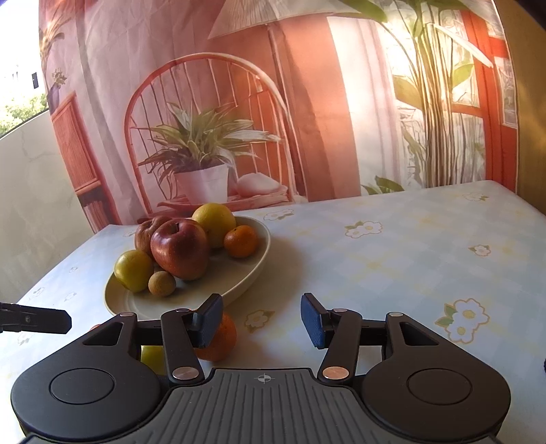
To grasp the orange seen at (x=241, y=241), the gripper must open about 4 centimetres.
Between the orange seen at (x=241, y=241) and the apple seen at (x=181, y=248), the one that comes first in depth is the apple.
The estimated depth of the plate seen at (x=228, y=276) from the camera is 25 centimetres.
